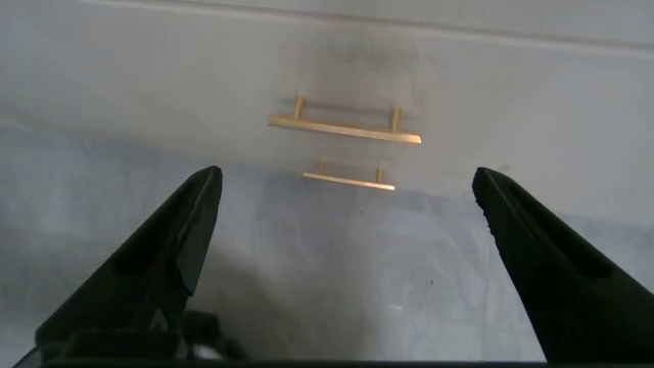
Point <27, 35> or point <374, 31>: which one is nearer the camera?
point <374, 31>
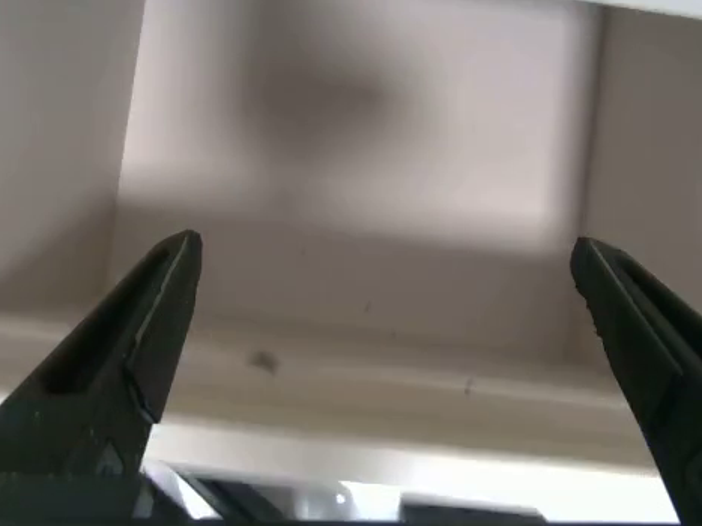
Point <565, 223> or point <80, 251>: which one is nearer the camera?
point <80, 251>
